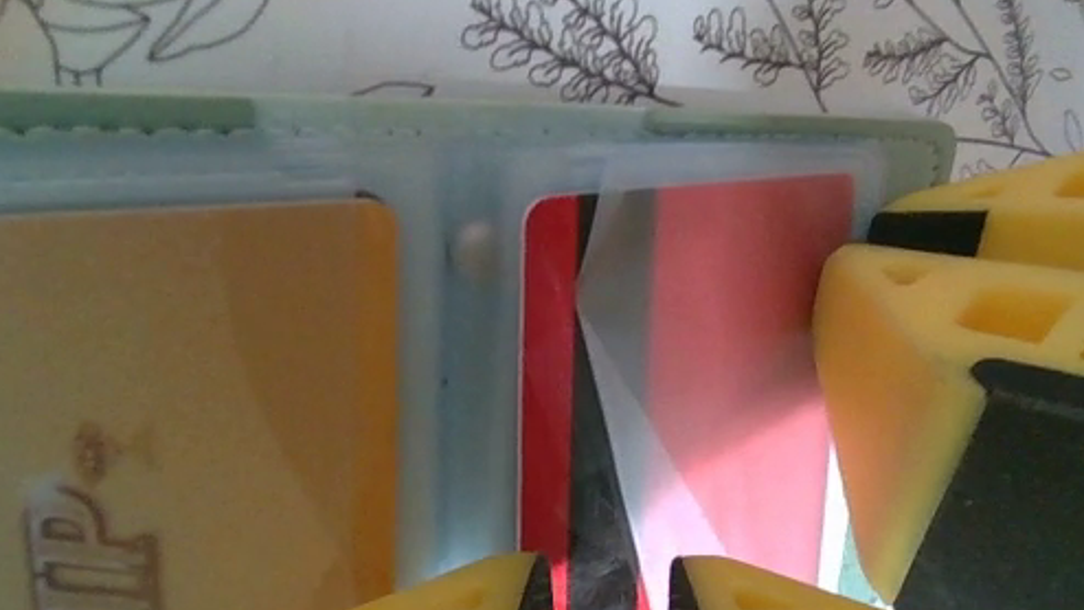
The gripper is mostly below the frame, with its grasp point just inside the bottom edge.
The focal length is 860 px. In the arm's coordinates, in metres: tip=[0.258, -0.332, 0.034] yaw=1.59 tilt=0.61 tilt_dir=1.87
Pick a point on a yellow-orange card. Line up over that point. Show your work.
Yellow-orange card: pixel (128, 411)
Where the gripper would land: (567, 552)
Gap right in the picture ≈ -0.042 m
Gap up in the picture ≈ 0.029 m
Picture right, in the arm's axes = (cos(yaw), sin(yaw)) = (cos(1.59), sin(1.59)) = (-0.019, 1.000)
Picture up, in the arm's axes = (-sin(yaw), cos(yaw)) = (-1.000, -0.019)
Move = gap right × picture right + gap up × picture up = -0.042 × (-0.019, 1.000) + 0.029 × (-1.000, -0.019) = (-0.028, -0.043) m
Target = tip + move = (0.258, -0.332) + (-0.028, -0.043) = (0.230, -0.375) m
Distance to move = √((-0.028)² + (-0.043)²) = 0.051 m
Lined up already (within 0.02 m)? 0.051 ≥ 0.02, so no
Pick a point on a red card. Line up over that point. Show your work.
Red card: pixel (731, 323)
Where the gripper would land: (567, 552)
Gap right in the picture ≈ 0.026 m
Gap up in the picture ≈ 0.022 m
Picture right, in the arm's axes = (cos(yaw), sin(yaw)) = (cos(1.59), sin(1.59)) = (-0.019, 1.000)
Picture up, in the arm's axes = (-sin(yaw), cos(yaw)) = (-1.000, -0.019)
Move = gap right × picture right + gap up × picture up = 0.026 × (-0.019, 1.000) + 0.022 × (-1.000, -0.019) = (-0.022, 0.026) m
Target = tip + move = (0.258, -0.332) + (-0.022, 0.026) = (0.236, -0.306) m
Distance to move = √((-0.022)² + 0.026²) = 0.034 m
Lined up already (within 0.02 m)? 0.034 ≥ 0.02, so no
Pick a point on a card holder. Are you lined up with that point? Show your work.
Card holder: pixel (84, 115)
Where the gripper would land: (567, 552)
Gap right in the picture ≈ -0.041 m
Gap up in the picture ≈ 0.053 m
Picture right, in the arm's axes = (cos(yaw), sin(yaw)) = (cos(1.59), sin(1.59)) = (-0.019, 1.000)
Picture up, in the arm's axes = (-sin(yaw), cos(yaw)) = (-1.000, -0.019)
Move = gap right × picture right + gap up × picture up = -0.041 × (-0.019, 1.000) + 0.053 × (-1.000, -0.019) = (-0.052, -0.042) m
Target = tip + move = (0.258, -0.332) + (-0.052, -0.042) = (0.206, -0.374) m
Distance to move = √((-0.052)² + (-0.042)²) = 0.067 m
Lined up (within 0.02 m)? 0.067 ≥ 0.02, so no
